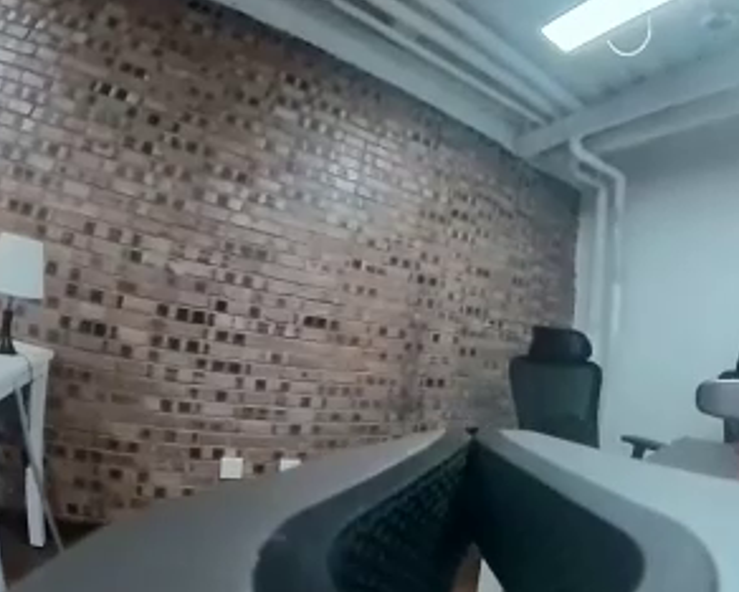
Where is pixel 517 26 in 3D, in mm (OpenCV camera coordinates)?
(826, -1636, 1830)

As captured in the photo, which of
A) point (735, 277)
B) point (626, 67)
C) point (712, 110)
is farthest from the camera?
point (626, 67)

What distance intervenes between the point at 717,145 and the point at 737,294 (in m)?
1.029

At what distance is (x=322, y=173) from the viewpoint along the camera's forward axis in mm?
1803

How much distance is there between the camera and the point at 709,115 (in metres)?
1.384

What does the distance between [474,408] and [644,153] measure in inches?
86.28

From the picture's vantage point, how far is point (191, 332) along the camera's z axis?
157.4 cm

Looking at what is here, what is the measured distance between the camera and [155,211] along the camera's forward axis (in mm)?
1500

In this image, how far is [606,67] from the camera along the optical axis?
75.13 inches

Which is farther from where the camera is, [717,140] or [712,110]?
[717,140]

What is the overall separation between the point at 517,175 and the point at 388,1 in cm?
143.8

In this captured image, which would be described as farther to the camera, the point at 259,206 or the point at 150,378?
the point at 259,206

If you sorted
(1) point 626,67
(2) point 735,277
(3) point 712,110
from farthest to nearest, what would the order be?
(1) point 626,67 > (2) point 735,277 > (3) point 712,110

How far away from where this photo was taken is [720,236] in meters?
1.664

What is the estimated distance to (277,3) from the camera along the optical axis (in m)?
1.629

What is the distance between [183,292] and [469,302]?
148.5 cm

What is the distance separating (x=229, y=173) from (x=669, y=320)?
101.78 inches

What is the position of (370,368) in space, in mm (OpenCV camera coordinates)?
(1, 359, 1929)

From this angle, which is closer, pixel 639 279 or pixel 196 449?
pixel 196 449

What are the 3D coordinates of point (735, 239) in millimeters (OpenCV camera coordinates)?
(2135, -279, 1580)

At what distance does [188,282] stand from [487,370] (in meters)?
1.687

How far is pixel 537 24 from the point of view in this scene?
5.780 ft

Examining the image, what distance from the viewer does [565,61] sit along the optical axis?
1.989 meters
